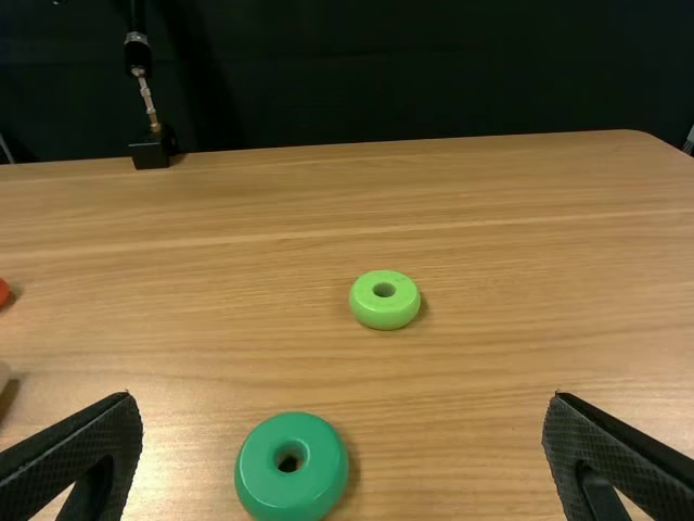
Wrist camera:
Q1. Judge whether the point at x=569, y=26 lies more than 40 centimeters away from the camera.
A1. Yes.

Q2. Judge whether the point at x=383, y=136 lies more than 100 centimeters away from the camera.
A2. No.

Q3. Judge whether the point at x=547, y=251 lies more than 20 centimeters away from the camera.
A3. Yes.

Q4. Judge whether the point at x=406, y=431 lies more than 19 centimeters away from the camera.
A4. Yes.

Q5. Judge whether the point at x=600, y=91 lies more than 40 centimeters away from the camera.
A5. Yes.

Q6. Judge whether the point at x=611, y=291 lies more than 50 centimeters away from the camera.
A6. No.

